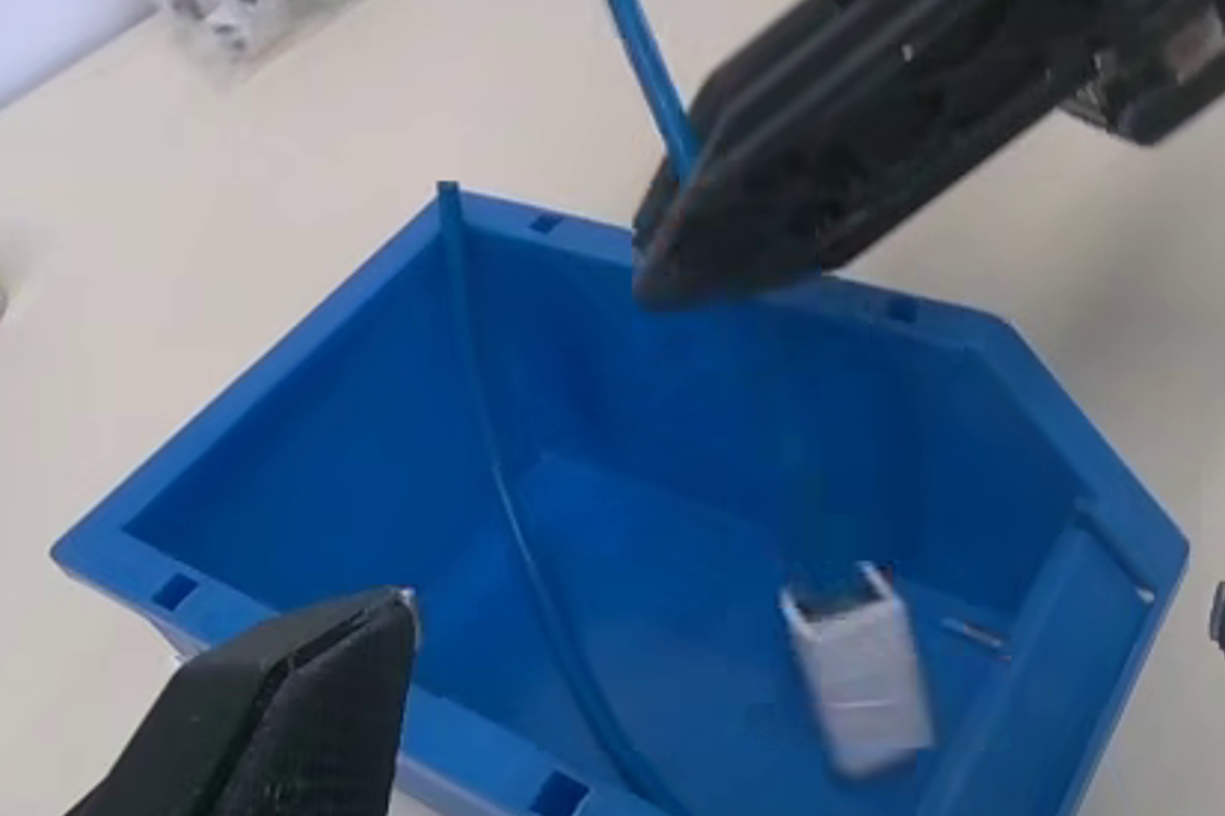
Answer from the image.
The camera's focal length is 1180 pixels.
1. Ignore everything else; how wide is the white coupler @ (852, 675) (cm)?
2.2 centimetres.
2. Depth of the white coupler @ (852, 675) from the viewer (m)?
0.220 metres.
